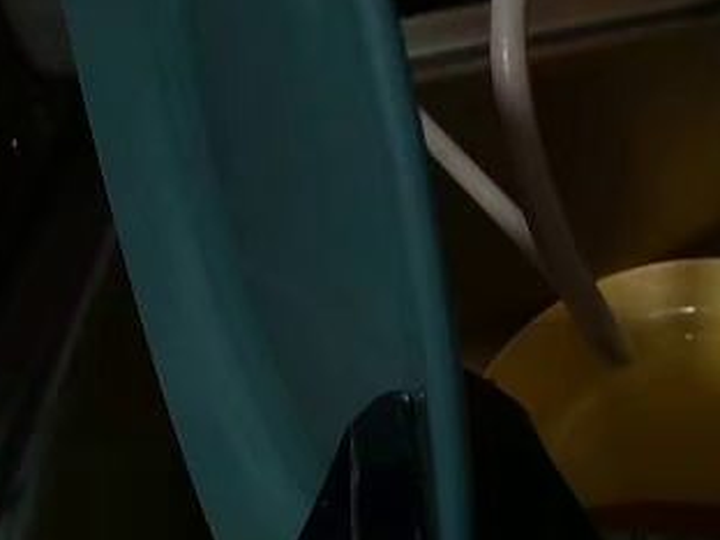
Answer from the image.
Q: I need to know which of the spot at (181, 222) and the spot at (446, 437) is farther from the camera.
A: the spot at (181, 222)
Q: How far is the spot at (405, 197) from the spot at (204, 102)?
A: 0.127 m
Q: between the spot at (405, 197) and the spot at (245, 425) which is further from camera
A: the spot at (245, 425)
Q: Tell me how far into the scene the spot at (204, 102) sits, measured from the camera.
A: 0.191 m
